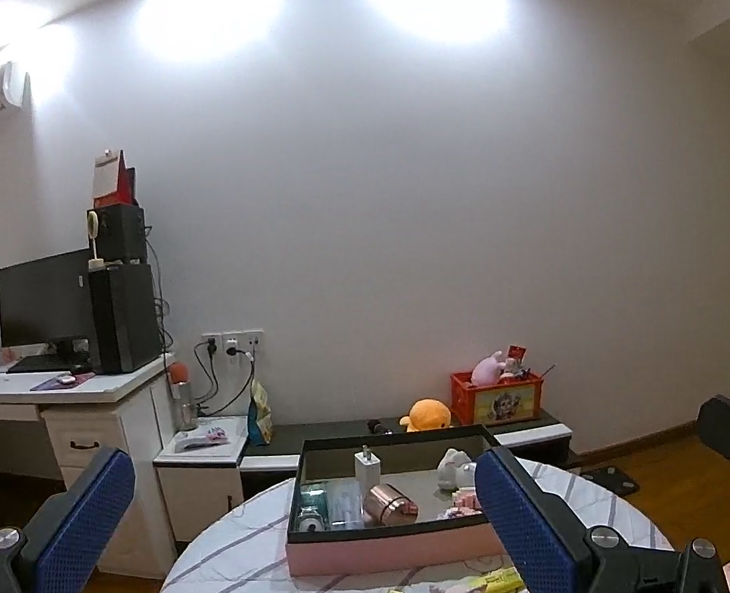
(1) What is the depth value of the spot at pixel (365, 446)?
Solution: About 516 mm from the camera.
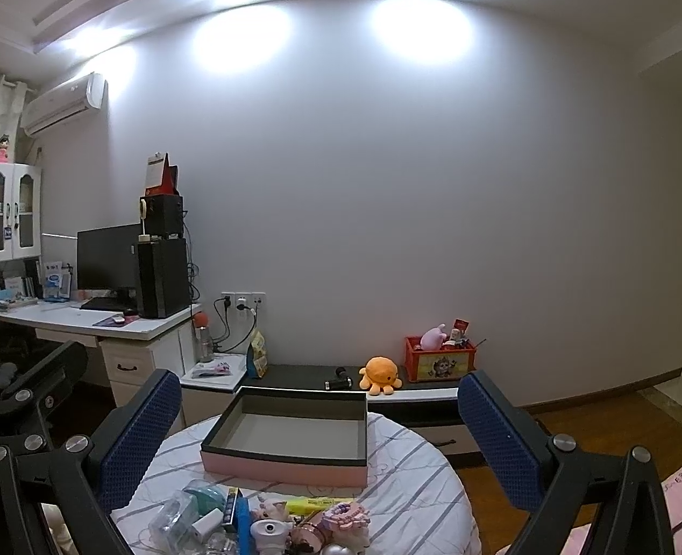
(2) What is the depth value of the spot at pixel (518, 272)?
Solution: About 1590 mm from the camera.
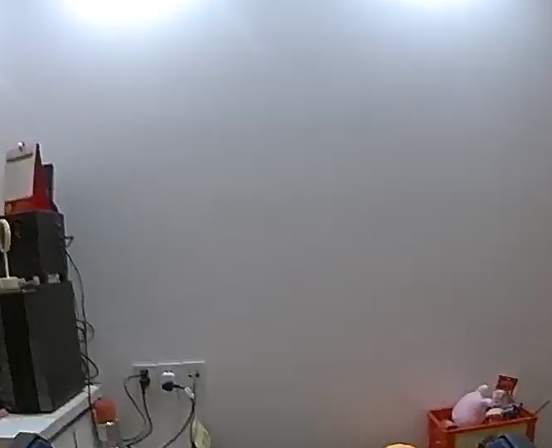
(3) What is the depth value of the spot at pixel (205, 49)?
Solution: About 1648 mm from the camera.
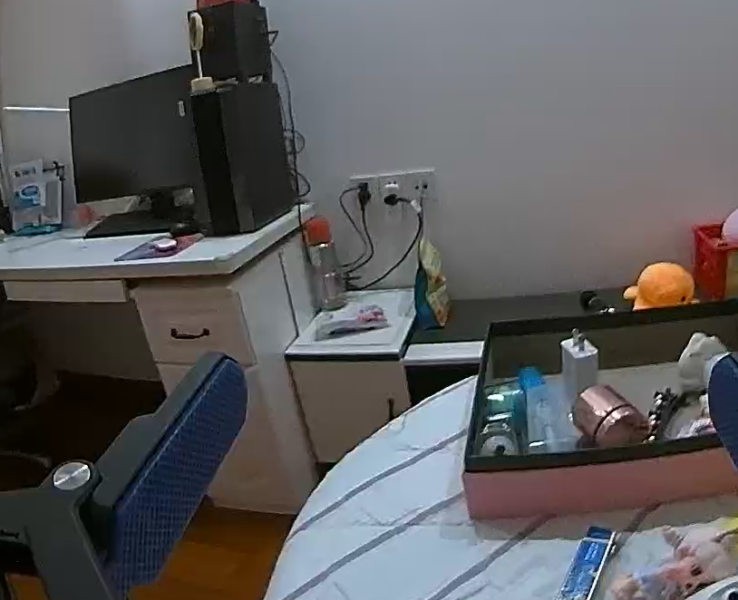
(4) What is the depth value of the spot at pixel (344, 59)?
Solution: About 1443 mm from the camera.
